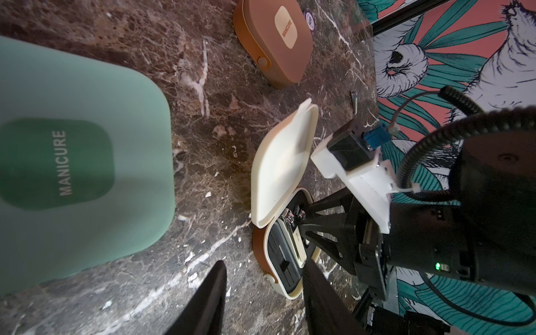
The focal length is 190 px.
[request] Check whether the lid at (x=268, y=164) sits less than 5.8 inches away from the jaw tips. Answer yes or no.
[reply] yes
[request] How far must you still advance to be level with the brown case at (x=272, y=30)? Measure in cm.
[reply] 19
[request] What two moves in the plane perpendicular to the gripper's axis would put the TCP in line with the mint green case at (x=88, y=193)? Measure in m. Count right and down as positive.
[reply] [-0.09, -0.03]
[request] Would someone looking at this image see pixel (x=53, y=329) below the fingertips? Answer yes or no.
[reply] yes
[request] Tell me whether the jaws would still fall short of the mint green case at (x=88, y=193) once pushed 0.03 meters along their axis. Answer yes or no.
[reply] no
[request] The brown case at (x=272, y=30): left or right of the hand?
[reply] right
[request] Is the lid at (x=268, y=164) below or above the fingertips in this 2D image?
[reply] above
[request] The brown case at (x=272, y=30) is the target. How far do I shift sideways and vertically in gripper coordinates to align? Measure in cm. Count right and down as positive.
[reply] [1, -12]
